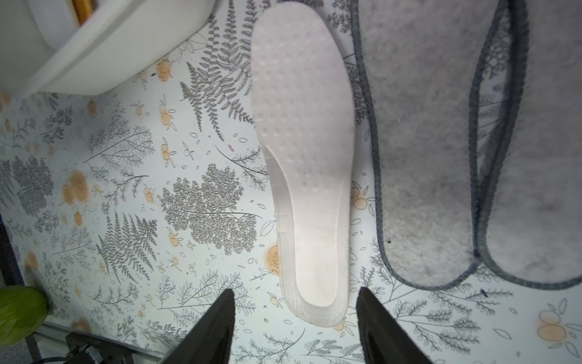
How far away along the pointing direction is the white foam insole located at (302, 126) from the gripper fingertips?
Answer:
Approx. 10.3 cm.
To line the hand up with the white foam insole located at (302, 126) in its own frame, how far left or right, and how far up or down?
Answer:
Go 0.6 cm right and 5.3 cm up.
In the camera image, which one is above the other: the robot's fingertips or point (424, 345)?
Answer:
The robot's fingertips appear above point (424, 345) in the camera image.
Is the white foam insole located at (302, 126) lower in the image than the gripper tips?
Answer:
No.
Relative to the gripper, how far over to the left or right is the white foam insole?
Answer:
Approximately 0.6 cm right.
